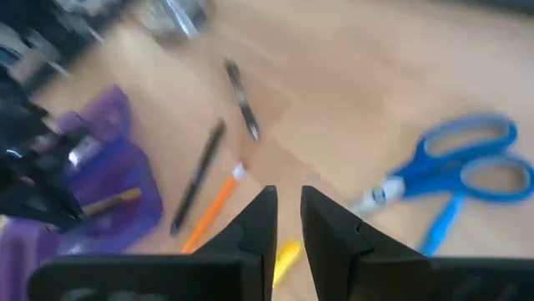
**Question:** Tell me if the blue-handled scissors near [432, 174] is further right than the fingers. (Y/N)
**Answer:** Y.

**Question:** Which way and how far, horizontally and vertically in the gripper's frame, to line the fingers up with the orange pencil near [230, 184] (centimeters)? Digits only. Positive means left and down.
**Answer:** (+5.0, +8.3)

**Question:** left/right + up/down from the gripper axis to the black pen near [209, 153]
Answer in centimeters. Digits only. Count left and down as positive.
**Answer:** (+8.1, +6.4)

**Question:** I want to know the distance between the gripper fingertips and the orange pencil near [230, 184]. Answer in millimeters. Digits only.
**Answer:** 192

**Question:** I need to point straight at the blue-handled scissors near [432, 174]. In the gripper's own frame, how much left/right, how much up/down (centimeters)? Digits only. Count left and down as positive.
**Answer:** (-12.8, +4.3)

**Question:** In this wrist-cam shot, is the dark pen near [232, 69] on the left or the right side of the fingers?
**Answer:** left

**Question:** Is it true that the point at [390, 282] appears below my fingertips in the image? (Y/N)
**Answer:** Y.

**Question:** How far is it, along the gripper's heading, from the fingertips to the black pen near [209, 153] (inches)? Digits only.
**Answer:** 8.2

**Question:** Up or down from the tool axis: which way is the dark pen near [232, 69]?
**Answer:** up

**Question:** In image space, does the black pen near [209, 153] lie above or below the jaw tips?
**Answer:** Above.

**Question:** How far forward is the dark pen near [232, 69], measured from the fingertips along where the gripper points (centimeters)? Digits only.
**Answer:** 28.3

